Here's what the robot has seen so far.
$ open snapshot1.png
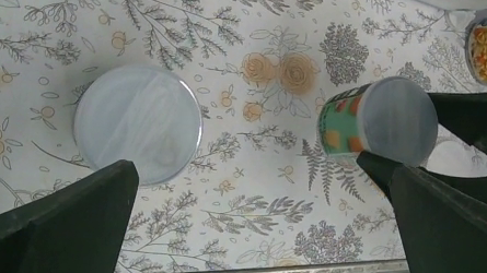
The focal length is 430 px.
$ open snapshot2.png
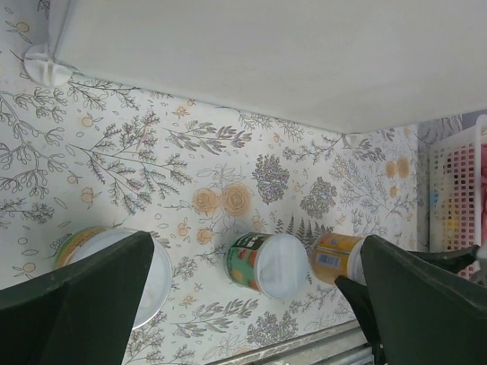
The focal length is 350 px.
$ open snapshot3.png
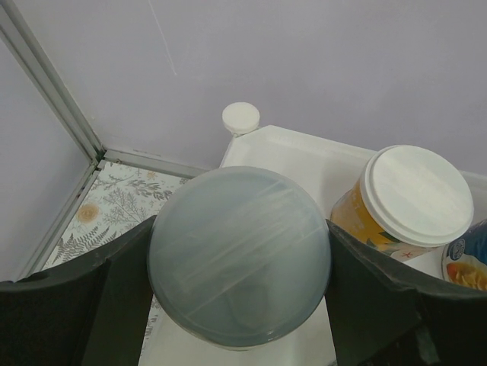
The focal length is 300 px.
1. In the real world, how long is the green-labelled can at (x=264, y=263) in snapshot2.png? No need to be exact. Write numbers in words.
four inches
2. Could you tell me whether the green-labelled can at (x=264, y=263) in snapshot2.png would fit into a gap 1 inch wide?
nope
